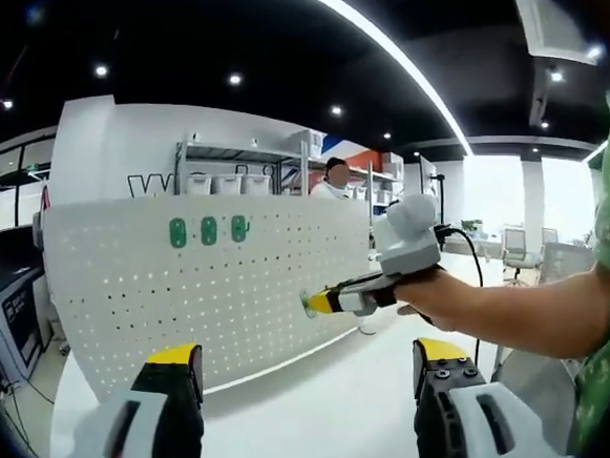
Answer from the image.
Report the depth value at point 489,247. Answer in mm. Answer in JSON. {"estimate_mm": 2542}
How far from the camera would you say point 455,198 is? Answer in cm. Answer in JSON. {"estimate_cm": 470.3}
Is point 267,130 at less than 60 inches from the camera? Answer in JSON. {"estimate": false}
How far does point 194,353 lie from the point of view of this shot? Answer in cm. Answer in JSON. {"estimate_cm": 8.9}
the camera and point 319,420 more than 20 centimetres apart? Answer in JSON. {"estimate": true}
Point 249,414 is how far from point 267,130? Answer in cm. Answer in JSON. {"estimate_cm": 334.9}
